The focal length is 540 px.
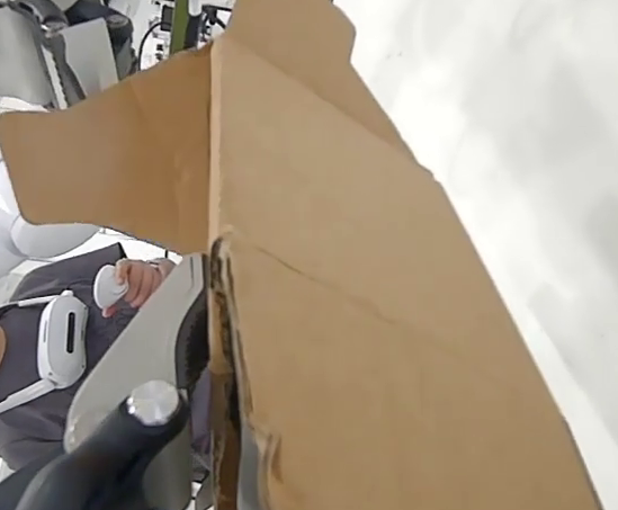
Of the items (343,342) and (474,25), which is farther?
(474,25)

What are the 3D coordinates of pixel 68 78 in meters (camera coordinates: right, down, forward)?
(-0.086, -0.064, 0.179)

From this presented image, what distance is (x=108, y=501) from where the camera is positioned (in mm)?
70

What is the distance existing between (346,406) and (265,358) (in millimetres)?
13

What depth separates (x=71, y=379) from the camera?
2.906 ft

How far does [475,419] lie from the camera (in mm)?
88

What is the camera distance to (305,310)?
3.33 inches

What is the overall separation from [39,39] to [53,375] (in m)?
0.815

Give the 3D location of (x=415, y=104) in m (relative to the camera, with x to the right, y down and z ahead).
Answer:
(0.078, -0.115, 0.411)

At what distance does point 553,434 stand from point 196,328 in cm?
6.6

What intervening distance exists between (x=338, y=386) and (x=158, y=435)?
2.8 centimetres

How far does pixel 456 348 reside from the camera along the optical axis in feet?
0.323

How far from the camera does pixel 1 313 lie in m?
0.941

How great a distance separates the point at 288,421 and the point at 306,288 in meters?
0.024

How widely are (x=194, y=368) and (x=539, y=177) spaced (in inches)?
9.17

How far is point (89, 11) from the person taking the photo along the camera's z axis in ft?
0.612

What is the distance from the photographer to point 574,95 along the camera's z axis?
0.256 meters

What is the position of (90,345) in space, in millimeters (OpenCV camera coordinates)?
(-396, 159, 925)

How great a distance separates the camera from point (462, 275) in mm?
117
